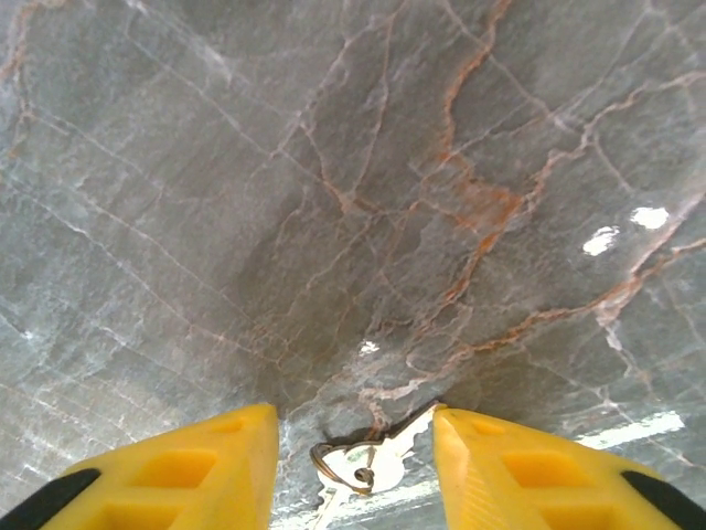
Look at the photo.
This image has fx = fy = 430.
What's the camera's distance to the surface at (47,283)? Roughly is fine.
0.09 metres
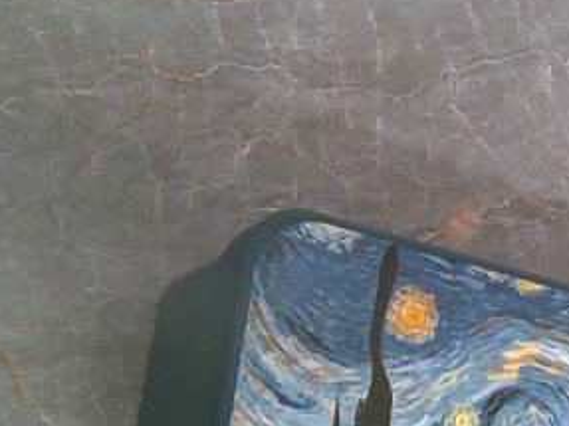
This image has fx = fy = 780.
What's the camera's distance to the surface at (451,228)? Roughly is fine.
0.27 metres
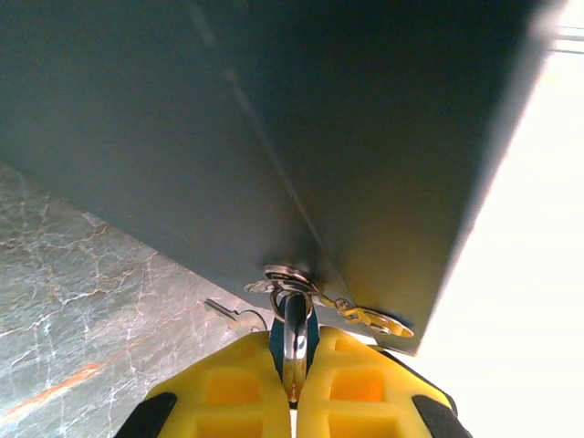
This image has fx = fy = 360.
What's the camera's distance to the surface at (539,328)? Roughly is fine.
0.55 metres
